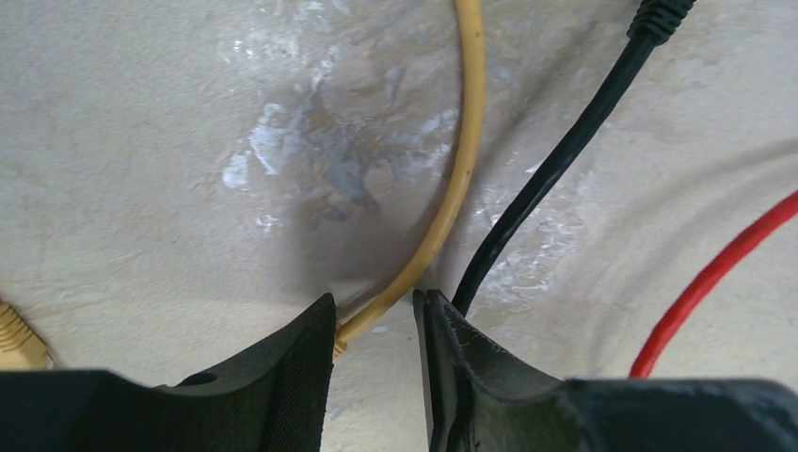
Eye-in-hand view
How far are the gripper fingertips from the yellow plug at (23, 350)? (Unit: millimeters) about 130mm
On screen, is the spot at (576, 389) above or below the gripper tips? below
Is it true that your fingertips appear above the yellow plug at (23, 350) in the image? yes
